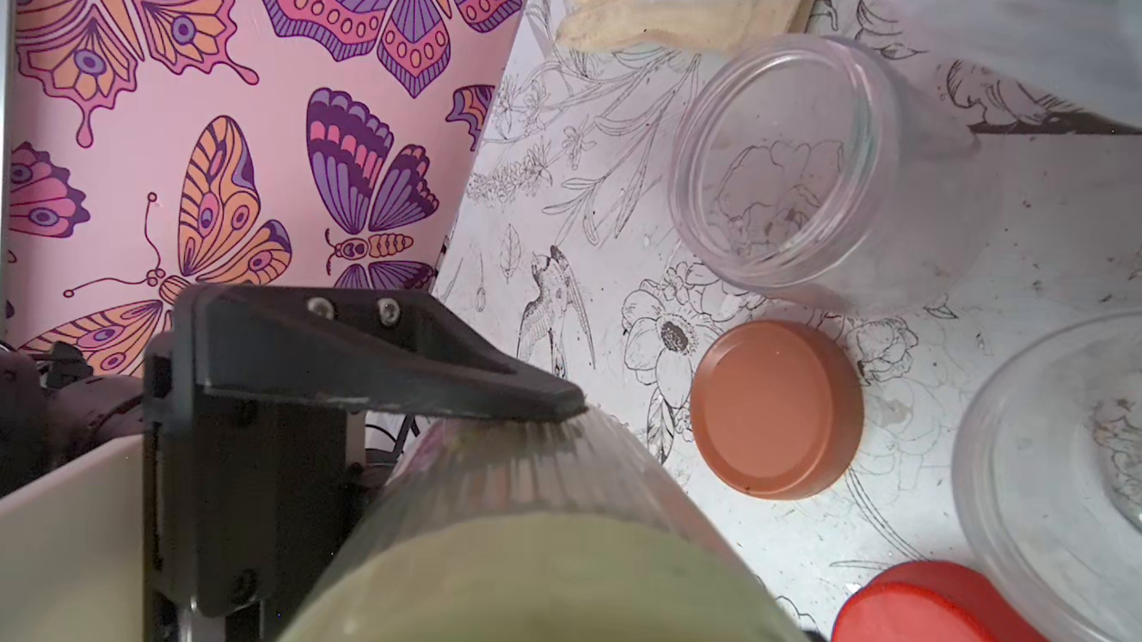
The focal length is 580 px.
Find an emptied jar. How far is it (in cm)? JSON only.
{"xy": [834, 198], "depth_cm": 17.4}
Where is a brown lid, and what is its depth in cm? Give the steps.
Pixel: (776, 406)
Edge pixels: (690, 409), (862, 409)
Apparent size = 862 − 690 = 172 px
True size ≈ 8.2 cm
Distance = focal length × true size / apparent size = 580 × 8.2 / 172 = 27.7 cm
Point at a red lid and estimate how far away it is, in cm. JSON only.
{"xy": [931, 636], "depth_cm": 20.7}
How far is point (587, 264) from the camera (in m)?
0.434
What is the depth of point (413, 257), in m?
0.718
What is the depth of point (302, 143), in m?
0.592
